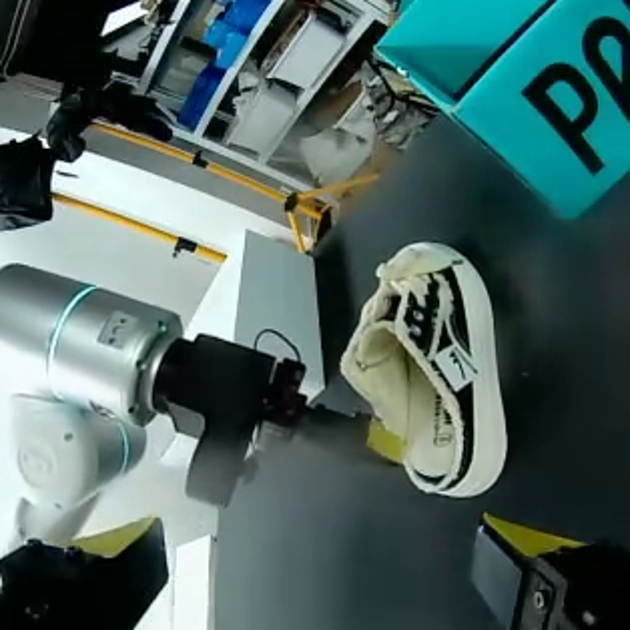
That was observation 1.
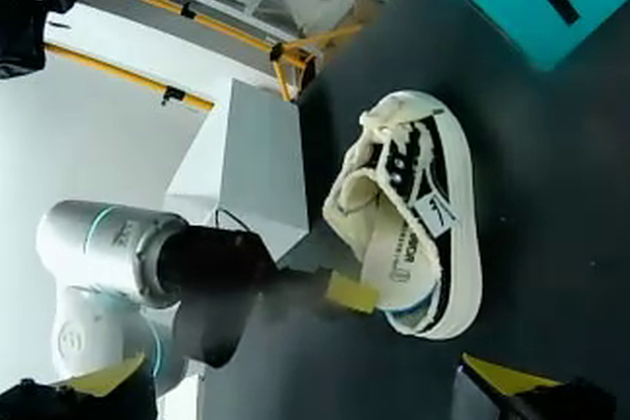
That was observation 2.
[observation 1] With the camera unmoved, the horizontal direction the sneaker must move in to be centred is left.
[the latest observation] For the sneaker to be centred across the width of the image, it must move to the left.
